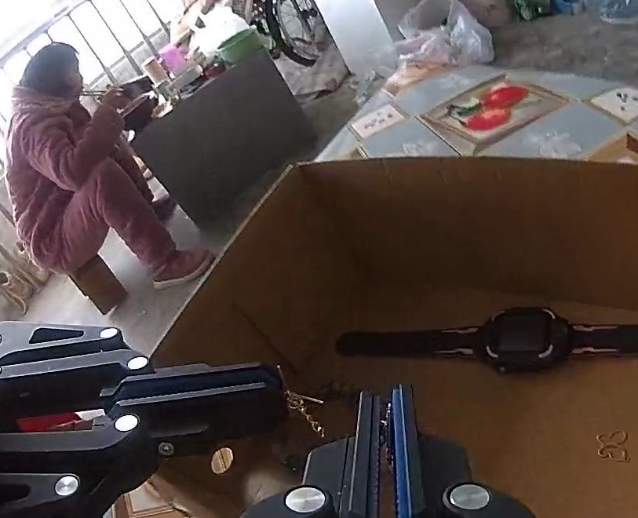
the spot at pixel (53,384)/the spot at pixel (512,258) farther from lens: the spot at pixel (512,258)
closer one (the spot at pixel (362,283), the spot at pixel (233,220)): the spot at pixel (362,283)
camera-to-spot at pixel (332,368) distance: 13.5 inches
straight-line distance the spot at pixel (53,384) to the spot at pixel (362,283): 10.8 inches
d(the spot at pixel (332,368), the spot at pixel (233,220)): 52.0 inches
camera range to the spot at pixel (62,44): 52.8 inches
